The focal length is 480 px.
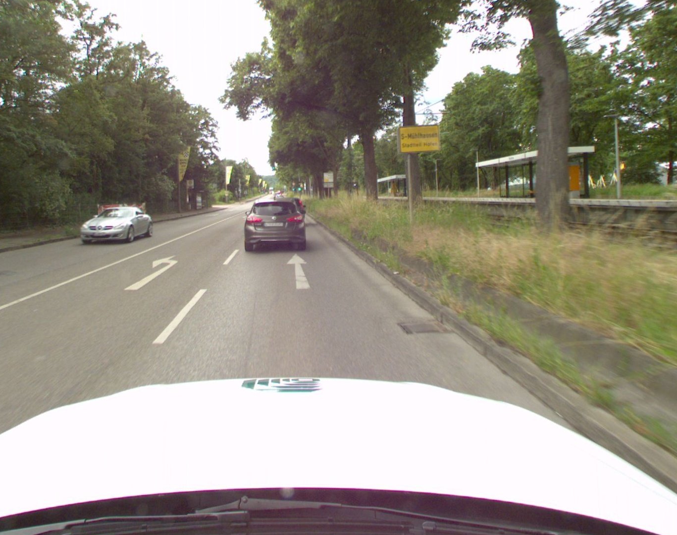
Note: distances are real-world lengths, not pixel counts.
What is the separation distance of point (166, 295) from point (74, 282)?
254 centimetres

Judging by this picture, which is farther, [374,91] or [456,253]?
[374,91]

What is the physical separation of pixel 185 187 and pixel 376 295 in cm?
5499

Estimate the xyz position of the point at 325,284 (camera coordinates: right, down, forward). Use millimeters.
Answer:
(-284, 263, 8621)

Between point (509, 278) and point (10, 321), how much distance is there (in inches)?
242

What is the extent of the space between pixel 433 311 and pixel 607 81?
31.6m

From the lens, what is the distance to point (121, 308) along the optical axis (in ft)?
21.7

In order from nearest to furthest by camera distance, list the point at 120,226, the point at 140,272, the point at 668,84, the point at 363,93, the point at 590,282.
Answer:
the point at 590,282 → the point at 140,272 → the point at 120,226 → the point at 363,93 → the point at 668,84

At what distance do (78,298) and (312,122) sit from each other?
22.5 meters

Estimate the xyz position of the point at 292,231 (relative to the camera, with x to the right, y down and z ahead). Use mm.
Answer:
(-1303, -988, 12978)

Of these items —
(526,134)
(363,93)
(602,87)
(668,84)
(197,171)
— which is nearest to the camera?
(363,93)

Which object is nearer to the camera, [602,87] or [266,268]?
[266,268]

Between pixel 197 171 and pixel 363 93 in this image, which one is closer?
pixel 363 93

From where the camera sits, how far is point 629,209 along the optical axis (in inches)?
858

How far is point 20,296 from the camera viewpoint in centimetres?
736

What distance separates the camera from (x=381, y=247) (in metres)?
10.3

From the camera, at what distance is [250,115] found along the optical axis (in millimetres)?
24228

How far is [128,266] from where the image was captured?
1066 centimetres

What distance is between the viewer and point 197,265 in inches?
429

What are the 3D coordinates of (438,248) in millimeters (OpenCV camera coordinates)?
(1486, -326, 7752)

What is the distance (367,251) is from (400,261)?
6.96ft

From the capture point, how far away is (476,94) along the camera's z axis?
45.8 meters

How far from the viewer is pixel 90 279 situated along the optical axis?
8944 millimetres
